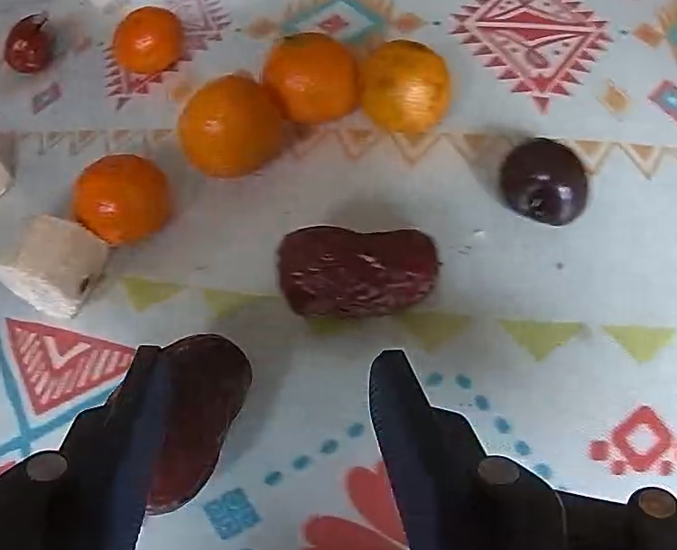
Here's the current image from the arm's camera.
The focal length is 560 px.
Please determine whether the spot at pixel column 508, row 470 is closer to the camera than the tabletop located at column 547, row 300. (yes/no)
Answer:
yes
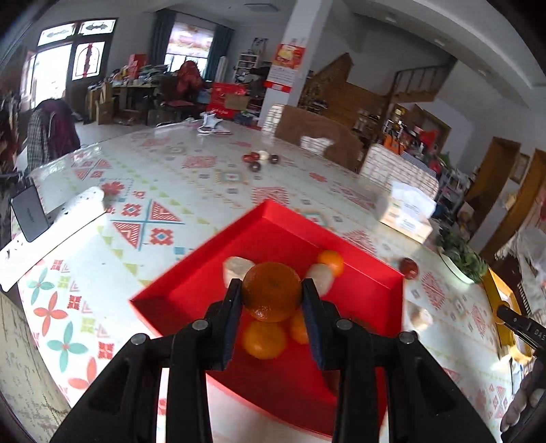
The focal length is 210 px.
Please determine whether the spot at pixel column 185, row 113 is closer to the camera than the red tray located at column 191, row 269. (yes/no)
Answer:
no
